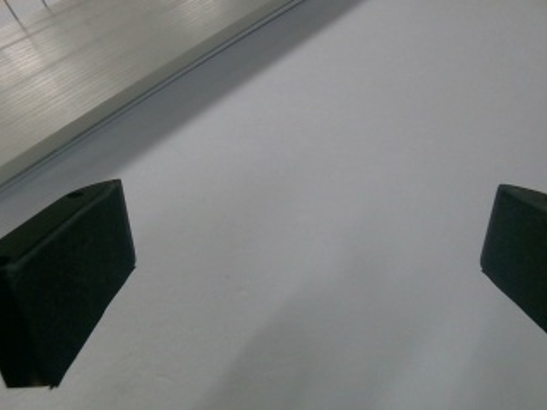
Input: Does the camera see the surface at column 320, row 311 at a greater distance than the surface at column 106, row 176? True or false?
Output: False
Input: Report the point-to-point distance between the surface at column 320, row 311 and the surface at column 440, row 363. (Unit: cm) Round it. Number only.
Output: 5
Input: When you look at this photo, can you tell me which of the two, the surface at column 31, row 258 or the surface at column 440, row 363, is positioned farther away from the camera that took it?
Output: surface at column 440, row 363
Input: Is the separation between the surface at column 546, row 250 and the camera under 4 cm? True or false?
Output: False
